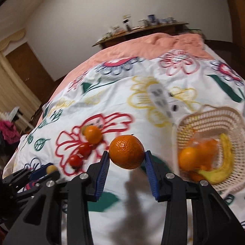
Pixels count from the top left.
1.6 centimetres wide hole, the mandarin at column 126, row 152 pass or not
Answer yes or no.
No.
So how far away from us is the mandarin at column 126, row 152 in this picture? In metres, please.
Approximately 0.114 metres.
